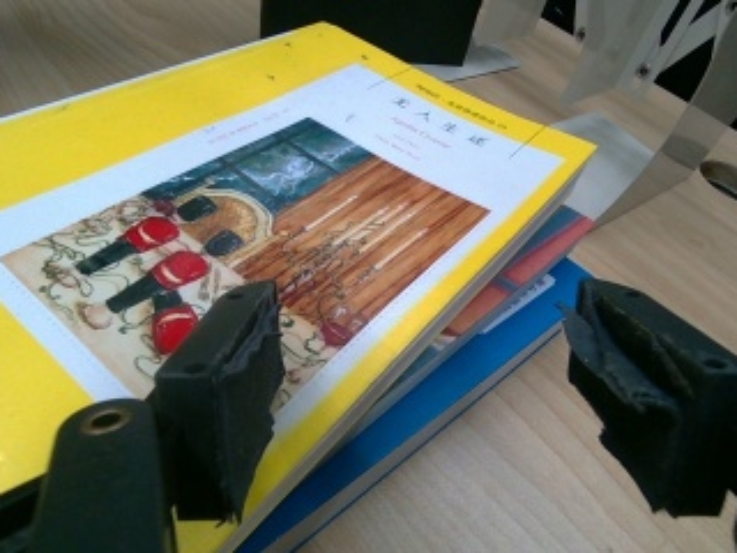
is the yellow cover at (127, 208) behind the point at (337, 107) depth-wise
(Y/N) N
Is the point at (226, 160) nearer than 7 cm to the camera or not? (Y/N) N
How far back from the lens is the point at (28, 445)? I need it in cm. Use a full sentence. The distance between the lens and the point at (28, 445) is 9.6 cm.
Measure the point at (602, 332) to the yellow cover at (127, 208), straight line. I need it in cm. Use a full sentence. Measured point to point, the point at (602, 332) and the yellow cover at (127, 208) are 12.5 cm apart.
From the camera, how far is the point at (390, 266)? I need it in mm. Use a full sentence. The point at (390, 266) has a depth from the camera of 138 mm.
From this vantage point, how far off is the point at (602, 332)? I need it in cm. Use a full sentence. The distance from the camera to the point at (602, 332) is 8.7 cm.
